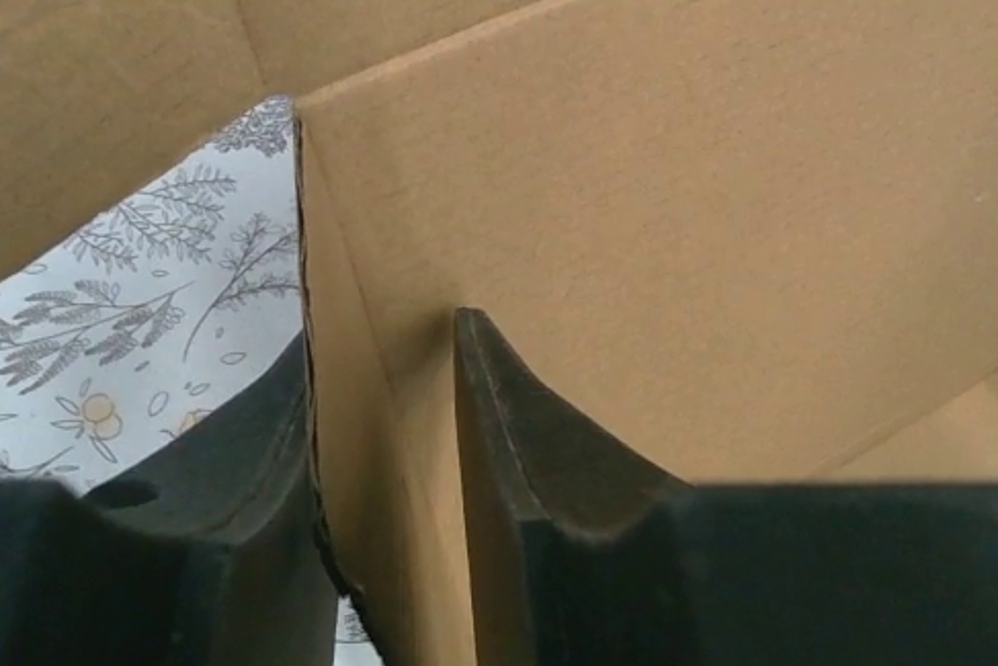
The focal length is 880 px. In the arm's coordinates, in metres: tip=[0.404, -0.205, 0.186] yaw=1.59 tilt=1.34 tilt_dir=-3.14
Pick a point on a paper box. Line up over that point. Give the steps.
Paper box: pixel (746, 9)
Where the gripper would land: (409, 328)
Gap right in the image ≈ 0.057 m
Gap up in the image ≈ 0.050 m
Image right, in the arm's axes = (cos(yaw), sin(yaw)) = (cos(1.59), sin(1.59)) = (-0.019, 1.000)
Image up, in the arm's axes = (-sin(yaw), cos(yaw)) = (-1.000, -0.019)
Move = gap right × image right + gap up × image up = 0.057 × (-0.019, 1.000) + 0.050 × (-1.000, -0.019) = (-0.051, 0.056) m
New position = tip + move = (0.404, -0.205) + (-0.051, 0.056) = (0.353, -0.149) m
Length of the move = √((-0.051)² + 0.056²) = 0.076 m
Already lined up (within 0.02 m)? 0.076 ≥ 0.02, so no
